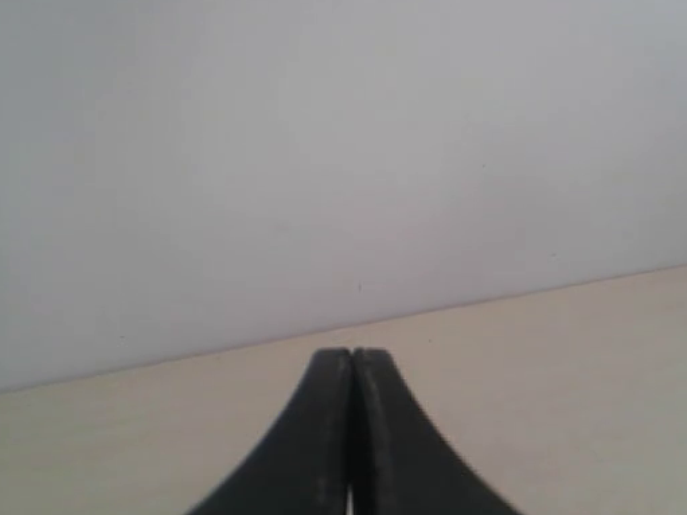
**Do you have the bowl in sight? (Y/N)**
N

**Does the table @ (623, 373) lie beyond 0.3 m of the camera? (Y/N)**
Y

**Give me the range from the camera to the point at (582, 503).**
0.464 m

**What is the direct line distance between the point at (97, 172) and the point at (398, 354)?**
0.352 m

